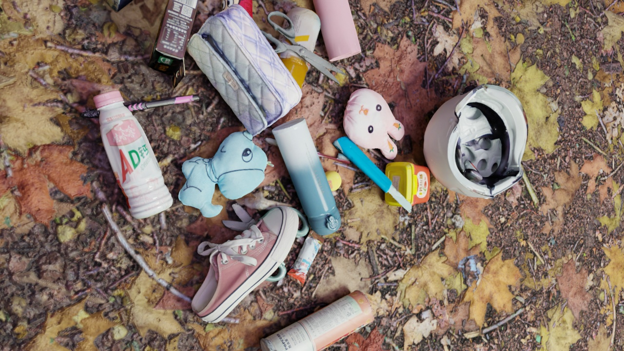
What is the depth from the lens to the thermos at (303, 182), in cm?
82.5
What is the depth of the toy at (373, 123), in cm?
91.4
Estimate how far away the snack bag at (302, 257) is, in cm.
85.7
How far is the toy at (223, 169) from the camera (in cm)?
77.8
